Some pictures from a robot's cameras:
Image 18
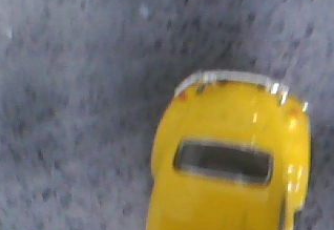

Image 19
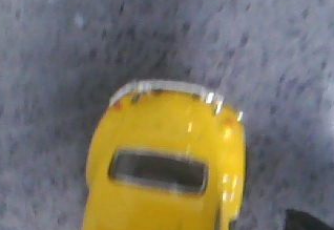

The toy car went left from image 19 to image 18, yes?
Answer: No.
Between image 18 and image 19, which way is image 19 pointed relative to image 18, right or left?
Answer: Right.
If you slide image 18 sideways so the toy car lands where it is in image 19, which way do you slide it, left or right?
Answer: Left.
